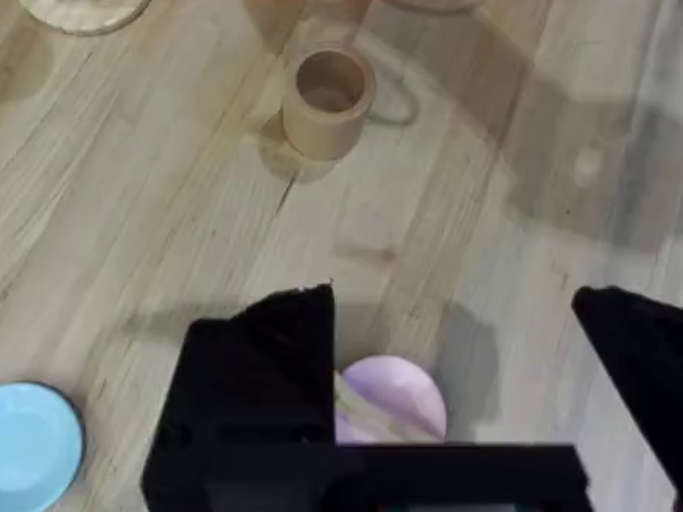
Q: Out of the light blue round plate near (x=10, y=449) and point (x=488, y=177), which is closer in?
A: The light blue round plate near (x=10, y=449).
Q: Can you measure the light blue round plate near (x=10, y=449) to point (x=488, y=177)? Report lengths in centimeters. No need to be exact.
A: 36 centimeters.
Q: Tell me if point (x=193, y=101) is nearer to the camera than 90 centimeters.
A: Yes.
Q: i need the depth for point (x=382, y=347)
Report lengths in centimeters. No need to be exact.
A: 36 centimeters.
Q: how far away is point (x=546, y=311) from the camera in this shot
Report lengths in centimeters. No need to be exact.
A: 38 centimeters.
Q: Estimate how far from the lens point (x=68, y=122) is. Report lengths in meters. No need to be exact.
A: 0.37 meters.
